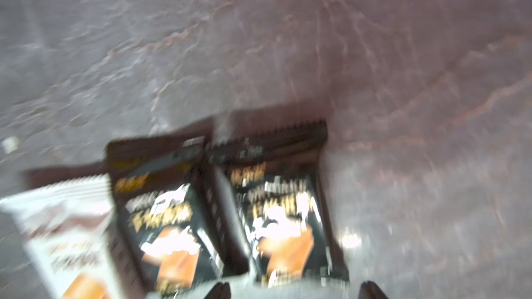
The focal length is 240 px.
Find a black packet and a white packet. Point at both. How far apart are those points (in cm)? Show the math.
Black packet: pixel (268, 164), depth ≈ 11.1 cm
White packet: pixel (62, 214), depth ≈ 12.5 cm
Gap across the image ≈ 11.2 cm
Depth gap = 12.5 - 11.1 = 1.4 cm
Distance = √(gap across the image² + depth gap²) = √(11.2² + 1.4²) = 11.3 cm
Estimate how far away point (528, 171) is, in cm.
12.7
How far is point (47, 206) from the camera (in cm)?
12.5
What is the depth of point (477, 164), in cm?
12.6
